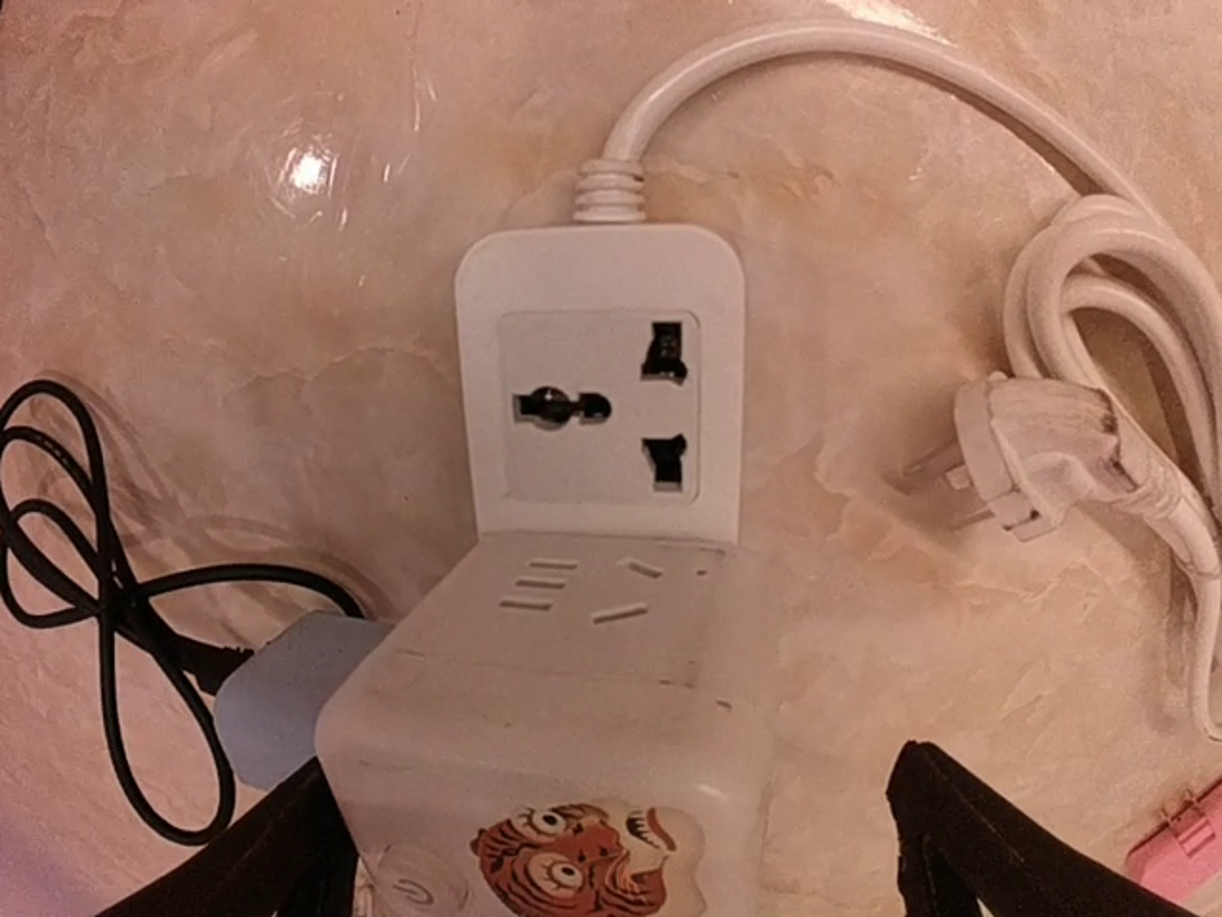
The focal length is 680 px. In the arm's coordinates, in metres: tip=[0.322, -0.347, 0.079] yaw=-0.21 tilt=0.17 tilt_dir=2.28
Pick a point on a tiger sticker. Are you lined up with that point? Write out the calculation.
Tiger sticker: pixel (608, 858)
Where the gripper would land: (657, 572)
Error right in the picture ≈ 0.002 m
Error up in the picture ≈ 0.015 m (measured in the arm's xy plane; from this camera angle, the point appears below the landing spot)
Picture right, in the arm's axes = (cos(yaw), sin(yaw)) = (cos(-0.21), sin(-0.21)) = (0.978, -0.208)
Picture up, in the arm's axes = (-sin(yaw), cos(yaw)) = (0.208, 0.978)
Move = error right × picture right + error up × picture up = 0.002 × (0.978, -0.208) + 0.015 × (0.208, 0.978) = (0.005, 0.014) m
Goal = tip + move = (0.322, -0.347) + (0.005, 0.014) = (0.327, -0.333) m
Distance to move = √(0.005² + 0.014²) = 0.015 m
Lined up (within 0.02 m)? 0.015 < 0.02, so yes
